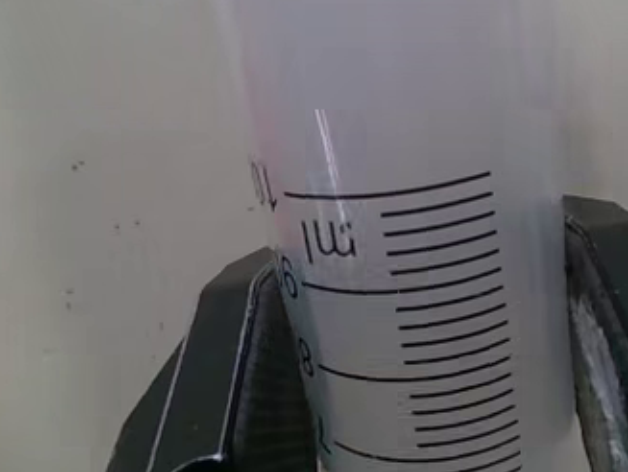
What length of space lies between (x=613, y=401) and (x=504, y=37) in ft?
0.120

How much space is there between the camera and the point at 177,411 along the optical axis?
6.9 centimetres

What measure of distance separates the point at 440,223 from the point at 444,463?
0.028m

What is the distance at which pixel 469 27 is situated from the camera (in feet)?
0.240

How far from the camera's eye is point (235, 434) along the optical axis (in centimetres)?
6.7

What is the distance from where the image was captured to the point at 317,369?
0.086 metres

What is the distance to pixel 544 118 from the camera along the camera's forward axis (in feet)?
0.246

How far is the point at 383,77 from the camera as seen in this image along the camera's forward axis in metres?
0.074

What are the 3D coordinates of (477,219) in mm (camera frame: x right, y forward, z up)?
(17, 76, 2)

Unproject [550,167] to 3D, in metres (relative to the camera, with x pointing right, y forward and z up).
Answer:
(0.024, 0.077, 0.007)

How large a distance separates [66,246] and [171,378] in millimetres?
57

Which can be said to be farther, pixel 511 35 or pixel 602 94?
pixel 602 94

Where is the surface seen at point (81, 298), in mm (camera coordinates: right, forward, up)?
(-37, 124, -10)

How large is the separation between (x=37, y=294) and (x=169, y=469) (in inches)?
2.76

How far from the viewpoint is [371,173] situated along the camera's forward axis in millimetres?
75

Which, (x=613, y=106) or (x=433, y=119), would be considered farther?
(x=613, y=106)

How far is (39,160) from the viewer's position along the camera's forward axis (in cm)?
12.0

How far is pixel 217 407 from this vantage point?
6.9 cm

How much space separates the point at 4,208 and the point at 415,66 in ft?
0.258
